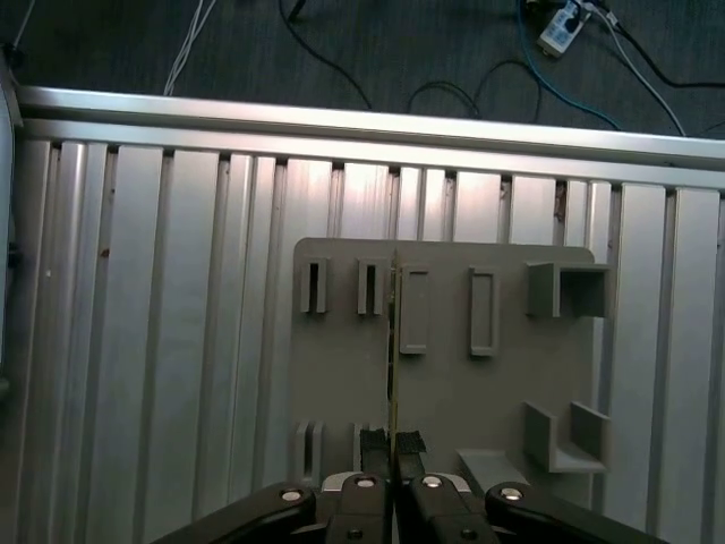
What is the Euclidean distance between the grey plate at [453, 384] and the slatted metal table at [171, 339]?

Roughly 196mm in a straight line.

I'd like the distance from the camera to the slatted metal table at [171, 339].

I'd say 309mm.

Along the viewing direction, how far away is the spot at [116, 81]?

It's 1150mm away.

